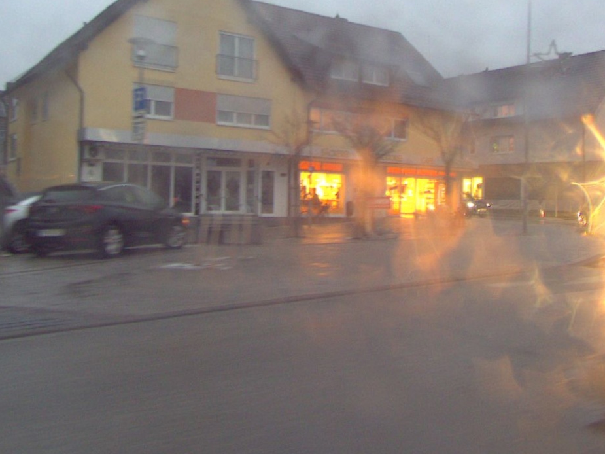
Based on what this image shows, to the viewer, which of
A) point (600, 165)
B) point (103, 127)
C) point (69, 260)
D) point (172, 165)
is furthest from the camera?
point (600, 165)

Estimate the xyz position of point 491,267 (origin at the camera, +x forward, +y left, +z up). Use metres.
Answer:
(11.46, -3.27, -0.66)

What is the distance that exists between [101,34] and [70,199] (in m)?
16.7

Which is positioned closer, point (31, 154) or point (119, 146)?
point (119, 146)

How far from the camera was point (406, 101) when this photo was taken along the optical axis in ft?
120

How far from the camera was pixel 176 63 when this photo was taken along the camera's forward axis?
92.4 feet

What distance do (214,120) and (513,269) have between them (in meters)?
20.3

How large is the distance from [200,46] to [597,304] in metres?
23.9

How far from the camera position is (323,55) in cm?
3382

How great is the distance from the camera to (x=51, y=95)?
1126 inches

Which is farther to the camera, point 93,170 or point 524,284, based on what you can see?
point 93,170

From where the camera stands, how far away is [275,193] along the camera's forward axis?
104ft

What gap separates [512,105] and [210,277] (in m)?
46.6

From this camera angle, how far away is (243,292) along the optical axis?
326 inches

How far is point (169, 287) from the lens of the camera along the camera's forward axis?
8.27 m

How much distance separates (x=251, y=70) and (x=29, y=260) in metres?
21.6

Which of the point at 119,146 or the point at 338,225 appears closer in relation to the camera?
the point at 119,146

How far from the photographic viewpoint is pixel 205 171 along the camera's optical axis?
30100mm

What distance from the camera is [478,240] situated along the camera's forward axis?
53.5 feet

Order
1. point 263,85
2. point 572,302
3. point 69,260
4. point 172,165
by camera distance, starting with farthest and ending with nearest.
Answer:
point 263,85 → point 172,165 → point 69,260 → point 572,302

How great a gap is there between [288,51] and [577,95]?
26.8 m

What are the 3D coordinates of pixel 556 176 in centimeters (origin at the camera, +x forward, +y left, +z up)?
(4692, -1815, 352)

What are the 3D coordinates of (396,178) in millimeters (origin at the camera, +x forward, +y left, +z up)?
(36611, -5257, 2637)
